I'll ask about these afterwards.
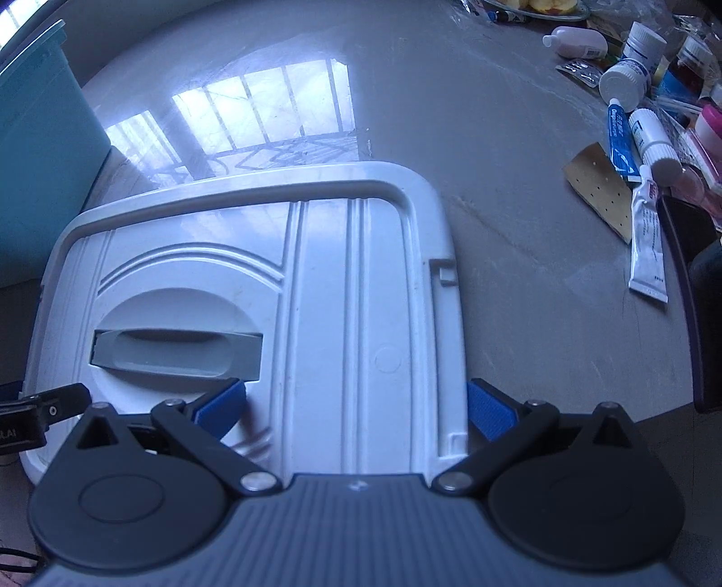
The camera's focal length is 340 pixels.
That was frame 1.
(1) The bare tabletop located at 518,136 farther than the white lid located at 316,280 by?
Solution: 6.5 centimeters
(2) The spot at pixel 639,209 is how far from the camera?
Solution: 17.9 centimeters
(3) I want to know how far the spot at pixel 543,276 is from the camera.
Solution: 17.8 centimeters
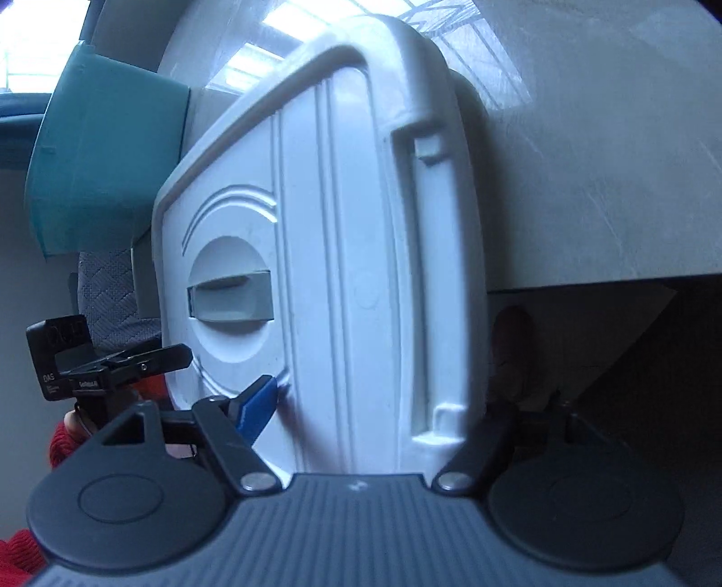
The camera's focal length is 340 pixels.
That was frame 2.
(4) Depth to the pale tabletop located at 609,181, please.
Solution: 8.7 centimeters
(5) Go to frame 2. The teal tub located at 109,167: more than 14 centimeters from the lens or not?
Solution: Yes
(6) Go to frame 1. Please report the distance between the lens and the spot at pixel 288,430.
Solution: 14.3 centimeters
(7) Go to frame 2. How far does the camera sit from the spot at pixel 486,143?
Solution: 11.5 centimeters
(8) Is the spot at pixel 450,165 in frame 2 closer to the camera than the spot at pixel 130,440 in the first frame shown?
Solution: No
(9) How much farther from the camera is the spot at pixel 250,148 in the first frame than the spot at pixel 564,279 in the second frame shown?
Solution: 13.9 centimeters
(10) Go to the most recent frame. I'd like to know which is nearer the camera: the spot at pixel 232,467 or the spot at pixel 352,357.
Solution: The spot at pixel 232,467
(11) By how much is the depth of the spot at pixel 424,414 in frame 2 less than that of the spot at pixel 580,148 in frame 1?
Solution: 11.5 centimeters
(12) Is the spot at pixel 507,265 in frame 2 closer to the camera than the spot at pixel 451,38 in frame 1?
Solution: Yes
